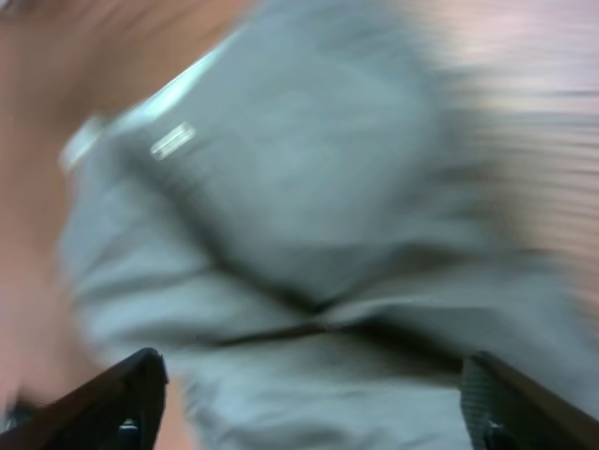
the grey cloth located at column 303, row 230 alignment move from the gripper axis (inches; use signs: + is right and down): (-0.3, 2.7)
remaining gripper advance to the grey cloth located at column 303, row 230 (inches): 8.7
